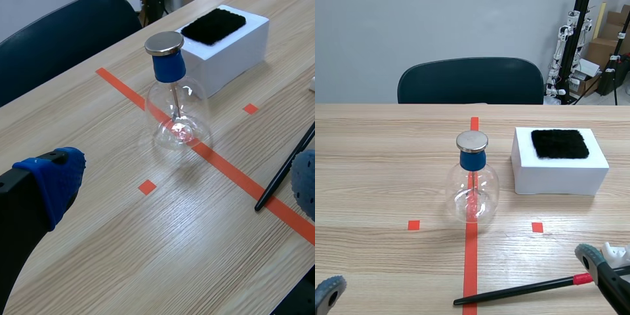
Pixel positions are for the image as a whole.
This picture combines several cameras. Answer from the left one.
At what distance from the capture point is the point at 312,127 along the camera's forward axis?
1.149 ft

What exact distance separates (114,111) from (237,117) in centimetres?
22.2

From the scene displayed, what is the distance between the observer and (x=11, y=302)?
0.993 feet

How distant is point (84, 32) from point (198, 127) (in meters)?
0.452

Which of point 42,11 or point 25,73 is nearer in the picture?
point 25,73

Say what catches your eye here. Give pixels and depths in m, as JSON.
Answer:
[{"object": "electroscope", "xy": [174, 111], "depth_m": 0.359}, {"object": "rod", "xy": [305, 141], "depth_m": 0.343}]

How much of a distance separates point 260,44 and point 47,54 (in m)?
0.474

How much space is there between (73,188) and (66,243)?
0.263 meters

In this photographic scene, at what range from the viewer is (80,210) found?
36.4 cm

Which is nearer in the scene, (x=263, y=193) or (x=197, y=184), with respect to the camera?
(x=263, y=193)

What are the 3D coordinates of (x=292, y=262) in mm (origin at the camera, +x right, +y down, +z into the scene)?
(147, 115, 274)

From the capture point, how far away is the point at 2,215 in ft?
0.243

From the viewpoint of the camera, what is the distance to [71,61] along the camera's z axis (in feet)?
2.117

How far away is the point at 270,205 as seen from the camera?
0.319m

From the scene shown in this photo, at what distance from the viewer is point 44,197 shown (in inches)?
3.63

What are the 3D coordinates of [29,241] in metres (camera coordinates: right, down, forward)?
(-0.043, 0.028, 0.086)

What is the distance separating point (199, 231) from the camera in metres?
0.315

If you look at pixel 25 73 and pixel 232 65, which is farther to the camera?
pixel 25 73
